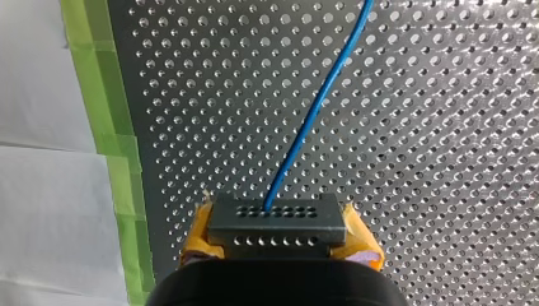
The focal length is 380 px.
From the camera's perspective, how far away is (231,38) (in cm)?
37.4

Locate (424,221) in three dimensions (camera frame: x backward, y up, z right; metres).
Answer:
(-0.437, -0.065, 0.174)

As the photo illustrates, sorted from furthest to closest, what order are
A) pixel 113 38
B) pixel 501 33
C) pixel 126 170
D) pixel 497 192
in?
pixel 126 170, pixel 497 192, pixel 113 38, pixel 501 33

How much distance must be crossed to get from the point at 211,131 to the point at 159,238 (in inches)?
6.71

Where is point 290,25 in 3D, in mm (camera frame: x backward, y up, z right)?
(-363, 130, 18)

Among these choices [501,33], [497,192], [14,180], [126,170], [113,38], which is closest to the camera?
[501,33]

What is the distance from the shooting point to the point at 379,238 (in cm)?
45.5

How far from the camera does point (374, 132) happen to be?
0.401 meters

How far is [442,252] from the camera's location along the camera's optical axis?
0.455 metres

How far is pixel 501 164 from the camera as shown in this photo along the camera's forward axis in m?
0.398

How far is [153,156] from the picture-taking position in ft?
1.452

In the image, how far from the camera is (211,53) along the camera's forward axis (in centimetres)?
38.3

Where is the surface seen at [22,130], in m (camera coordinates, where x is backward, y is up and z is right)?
(-0.452, 0.039, -0.293)

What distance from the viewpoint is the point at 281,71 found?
0.383 m

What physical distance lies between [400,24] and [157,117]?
0.265m

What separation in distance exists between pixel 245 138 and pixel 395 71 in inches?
6.58

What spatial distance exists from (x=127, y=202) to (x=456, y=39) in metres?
0.402

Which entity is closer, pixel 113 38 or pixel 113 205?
pixel 113 38

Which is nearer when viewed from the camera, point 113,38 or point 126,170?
point 113,38

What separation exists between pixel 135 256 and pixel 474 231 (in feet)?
1.387

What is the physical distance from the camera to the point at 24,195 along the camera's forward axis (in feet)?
1.639

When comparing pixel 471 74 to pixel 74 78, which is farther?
pixel 74 78

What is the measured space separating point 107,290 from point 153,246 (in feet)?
0.387
